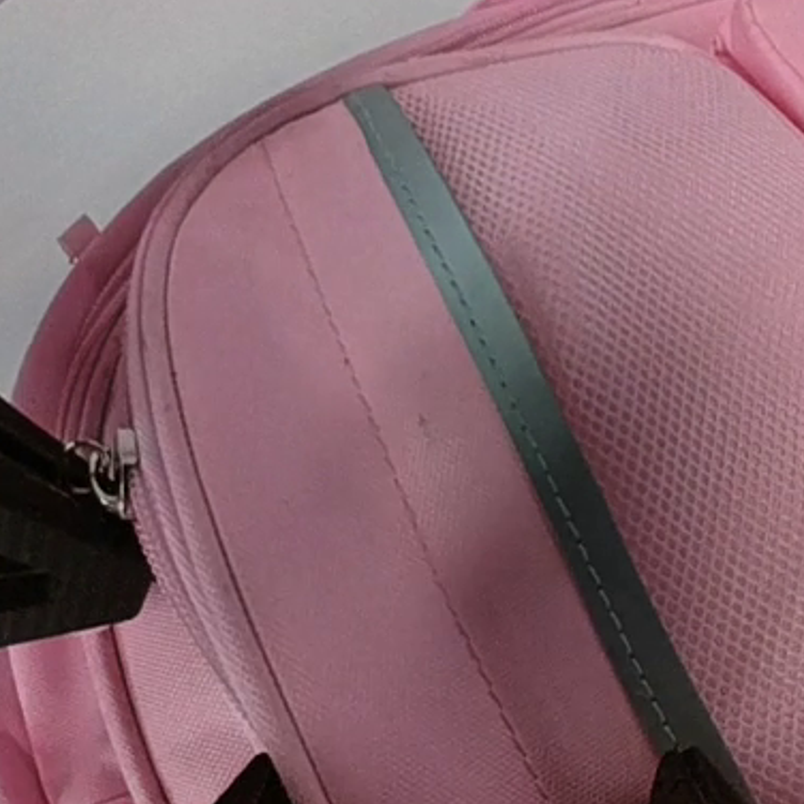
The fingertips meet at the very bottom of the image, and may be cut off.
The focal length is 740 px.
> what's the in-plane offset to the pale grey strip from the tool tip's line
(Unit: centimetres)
Right by 0.4 cm / up by 3.4 cm
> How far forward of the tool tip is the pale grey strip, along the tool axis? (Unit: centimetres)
4.7 cm
